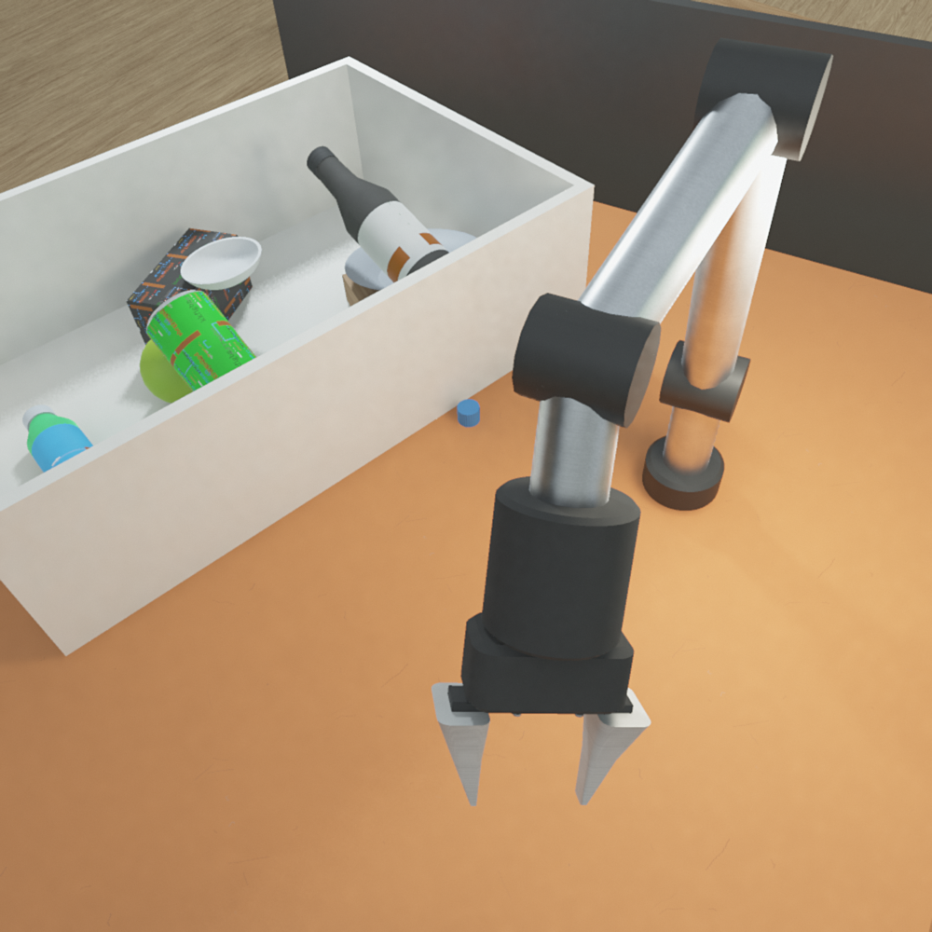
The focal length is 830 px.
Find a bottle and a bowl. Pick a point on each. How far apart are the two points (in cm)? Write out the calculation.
Bottle: pixel (376, 219), depth ≈ 80.5 cm
Bowl: pixel (222, 263), depth ≈ 88.8 cm
Gap in the image plane ≈ 17.6 cm
Depth gap = 88.8 - 80.5 = 8.3 cm
Straight-line distance = √(gap in the image plane² + depth gap²) = √(17.6² + 8.3²) = 19.5 cm
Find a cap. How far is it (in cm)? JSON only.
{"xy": [468, 413], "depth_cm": 81.2}
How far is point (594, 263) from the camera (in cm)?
98.9
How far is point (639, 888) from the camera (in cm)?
54.6
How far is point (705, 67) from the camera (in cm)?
101.6
